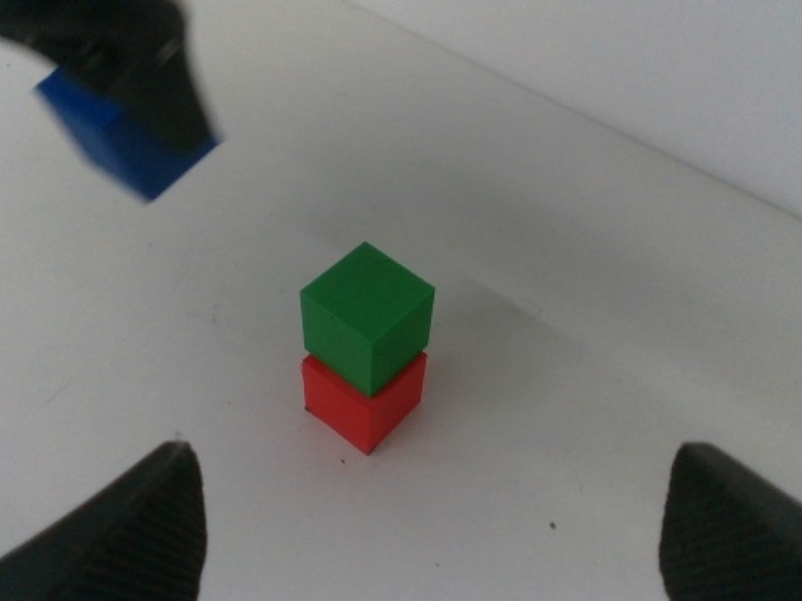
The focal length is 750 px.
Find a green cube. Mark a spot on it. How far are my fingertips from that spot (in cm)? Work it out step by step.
Where the fingertips would meet: pixel (435, 500), depth ≈ 11.9 cm
Green cube: pixel (368, 299), depth ≈ 37.0 cm
Forward = object depth - fingertip depth = 37.0 - 11.9 = 25.1 cm
Right of the fingertips ≈ -1.9 cm
Down from the fingertips ≈ -3.1 cm
Straight-line distance = √(forward² + right² + down²) = √(25.1² + (-1.9)² + (-3.1)²) = 25.4 cm
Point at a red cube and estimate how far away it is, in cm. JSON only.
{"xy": [365, 416], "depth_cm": 40.5}
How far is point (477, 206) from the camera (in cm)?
57.0
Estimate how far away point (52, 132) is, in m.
0.59
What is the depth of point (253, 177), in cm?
57.3
